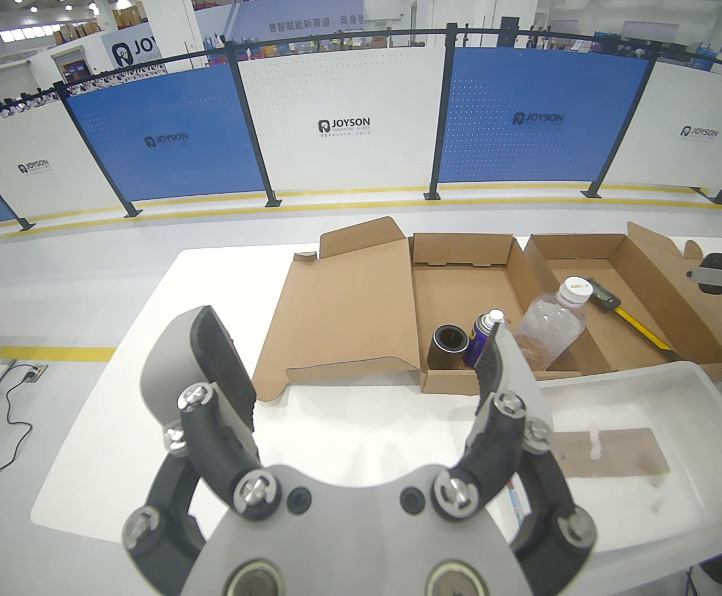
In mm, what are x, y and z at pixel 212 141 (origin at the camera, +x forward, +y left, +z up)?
(2181, 1204, 1410)

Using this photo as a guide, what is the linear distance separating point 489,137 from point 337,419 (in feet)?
8.403

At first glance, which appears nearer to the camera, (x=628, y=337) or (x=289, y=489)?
(x=289, y=489)

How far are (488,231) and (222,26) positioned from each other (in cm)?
301.1

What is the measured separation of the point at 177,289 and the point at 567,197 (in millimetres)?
3003

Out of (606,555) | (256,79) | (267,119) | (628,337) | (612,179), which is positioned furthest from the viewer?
(612,179)

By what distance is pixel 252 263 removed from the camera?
64.1 cm

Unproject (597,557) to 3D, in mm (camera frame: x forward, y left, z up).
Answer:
(268, -276, -283)

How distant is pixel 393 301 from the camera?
462 mm

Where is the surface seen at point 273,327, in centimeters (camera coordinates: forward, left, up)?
(50.8, 15.6, -3.2)

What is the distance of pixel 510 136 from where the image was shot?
209.9 cm

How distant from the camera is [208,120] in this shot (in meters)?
2.056

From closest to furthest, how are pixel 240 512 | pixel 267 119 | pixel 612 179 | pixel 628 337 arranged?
pixel 240 512
pixel 628 337
pixel 267 119
pixel 612 179

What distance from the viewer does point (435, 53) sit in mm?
1737

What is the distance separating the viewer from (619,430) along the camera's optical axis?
0.356 m

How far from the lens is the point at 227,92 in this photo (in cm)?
191.9

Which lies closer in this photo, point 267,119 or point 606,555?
point 606,555

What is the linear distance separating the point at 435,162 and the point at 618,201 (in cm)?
166.9

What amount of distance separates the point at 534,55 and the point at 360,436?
2624mm

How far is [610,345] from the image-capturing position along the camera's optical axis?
0.443 meters

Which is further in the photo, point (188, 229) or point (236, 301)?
point (188, 229)

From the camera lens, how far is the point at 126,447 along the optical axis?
0.381 m

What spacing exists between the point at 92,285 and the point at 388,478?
2.558 meters
